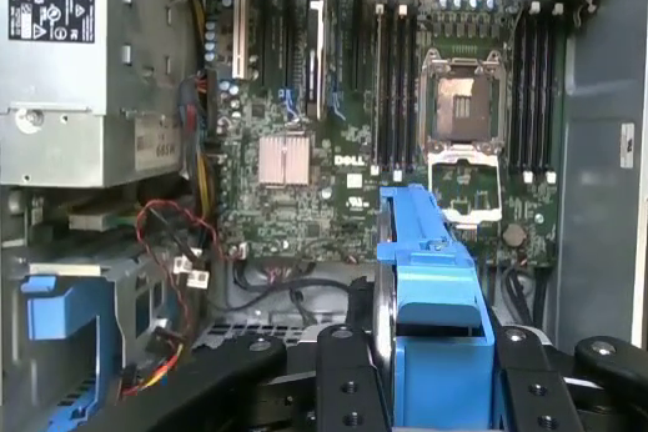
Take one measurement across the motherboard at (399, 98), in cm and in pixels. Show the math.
True span ≈ 31.4 cm
Edges: (207, 98), (561, 98)
Span in the image = 561 - 207 = 354 px
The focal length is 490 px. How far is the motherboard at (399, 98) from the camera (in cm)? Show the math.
Depth = focal length × true span / span in the image = 490 × 31.4 / 354 = 43.5 cm
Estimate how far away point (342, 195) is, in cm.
44.2
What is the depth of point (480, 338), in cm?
9.8
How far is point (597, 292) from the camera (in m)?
0.36
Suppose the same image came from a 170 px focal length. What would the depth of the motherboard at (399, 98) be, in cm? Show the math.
Depth = focal length × true span / span in the image = 170 × 31.4 / 354 = 15.1 cm
